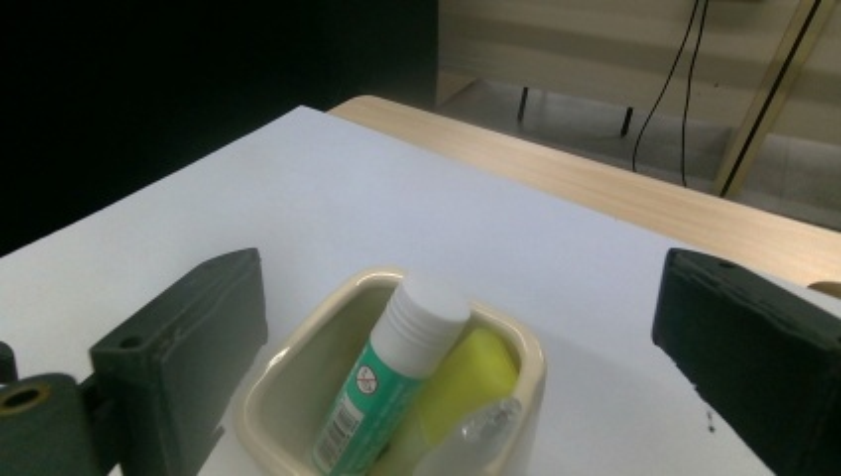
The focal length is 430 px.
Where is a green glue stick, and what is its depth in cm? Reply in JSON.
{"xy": [425, 316], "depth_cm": 13.3}
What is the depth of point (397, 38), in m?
1.177
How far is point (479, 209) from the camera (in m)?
0.361
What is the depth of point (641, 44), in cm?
121.8
